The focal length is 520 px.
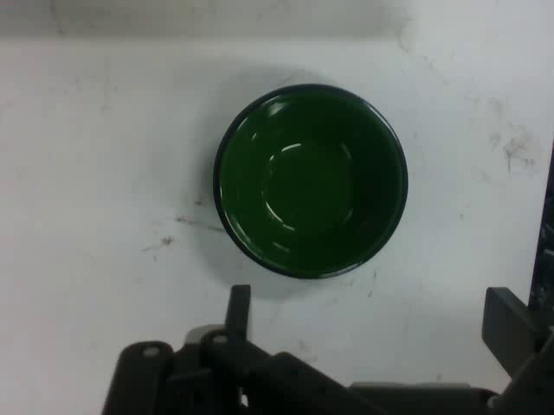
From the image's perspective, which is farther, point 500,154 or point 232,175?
point 500,154

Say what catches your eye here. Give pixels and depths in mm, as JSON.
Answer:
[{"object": "bowl", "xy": [312, 179], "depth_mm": 473}]

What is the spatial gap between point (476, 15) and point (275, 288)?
0.31m

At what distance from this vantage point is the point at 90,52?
1.572ft

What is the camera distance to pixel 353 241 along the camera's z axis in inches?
17.79

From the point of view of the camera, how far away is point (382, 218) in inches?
17.42

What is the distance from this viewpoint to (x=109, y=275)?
47.7cm

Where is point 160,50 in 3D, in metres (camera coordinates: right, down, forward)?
(-0.107, -0.143, 0.481)

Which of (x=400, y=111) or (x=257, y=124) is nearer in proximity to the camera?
(x=257, y=124)

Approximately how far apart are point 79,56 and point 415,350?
0.41 meters

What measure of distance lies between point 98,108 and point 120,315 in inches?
7.44

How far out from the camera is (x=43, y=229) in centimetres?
47.6

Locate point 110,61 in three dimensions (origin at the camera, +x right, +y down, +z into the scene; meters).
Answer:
(-0.152, -0.132, 0.480)

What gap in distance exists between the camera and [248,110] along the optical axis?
16.45 inches

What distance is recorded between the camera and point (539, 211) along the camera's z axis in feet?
1.60

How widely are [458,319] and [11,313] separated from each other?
404 millimetres

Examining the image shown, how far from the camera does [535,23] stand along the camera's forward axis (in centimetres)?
48.9

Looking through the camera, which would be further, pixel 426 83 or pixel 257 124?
pixel 426 83
